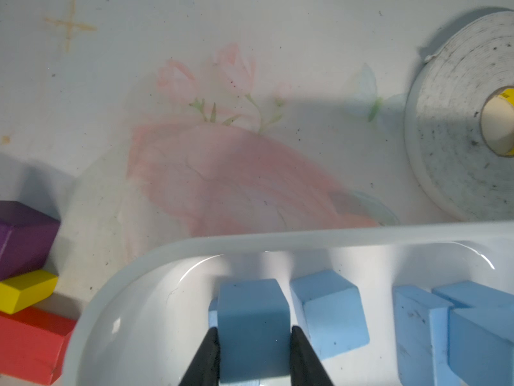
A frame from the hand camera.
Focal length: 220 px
Scanning sideways across the image, starting from which edge, left or right, would the long blue brick located at (420, 310) turn up sooner?
A. left
B. right
B

Which side of the gripper, right or left, faces toward the cube located at (3, 234) in the camera image?
A. left
B. right
A

Bucketing x into two bins where bin 0 is the left half, which does the cube located at (3, 234) fall in, column 0 or column 1?
A. column 0
B. column 1
A

